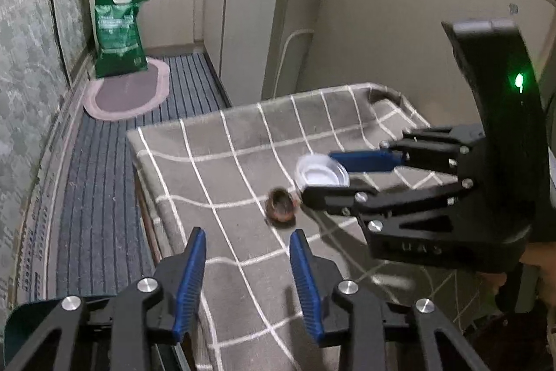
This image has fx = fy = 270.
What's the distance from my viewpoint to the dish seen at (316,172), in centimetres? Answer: 19.4 cm
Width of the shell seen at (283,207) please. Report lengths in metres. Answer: 0.019 m
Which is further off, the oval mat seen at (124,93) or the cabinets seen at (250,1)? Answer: the oval mat
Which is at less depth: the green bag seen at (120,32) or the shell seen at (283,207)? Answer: the shell
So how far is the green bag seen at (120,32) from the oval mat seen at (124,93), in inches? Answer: 12.3 in
